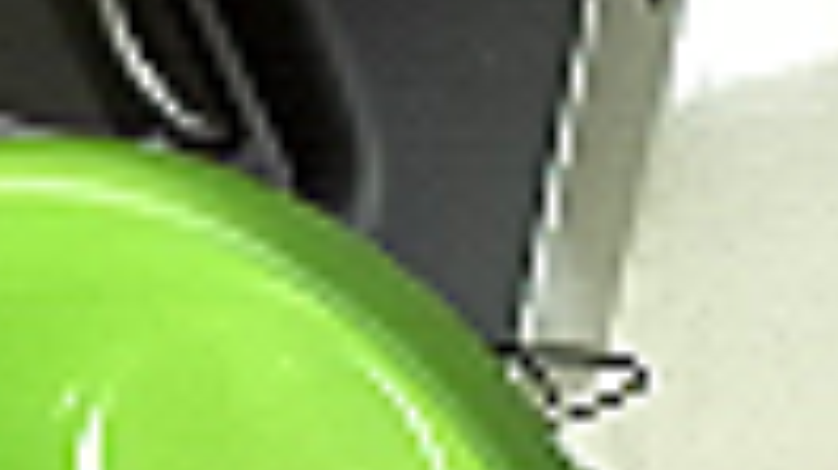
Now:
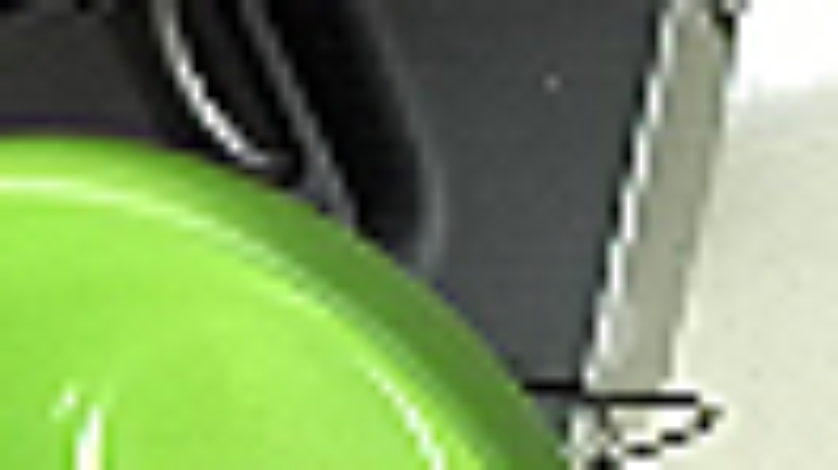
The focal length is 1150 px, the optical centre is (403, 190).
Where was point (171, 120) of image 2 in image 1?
[107, 83]
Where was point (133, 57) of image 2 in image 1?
[71, 21]
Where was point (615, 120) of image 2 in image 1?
[542, 96]
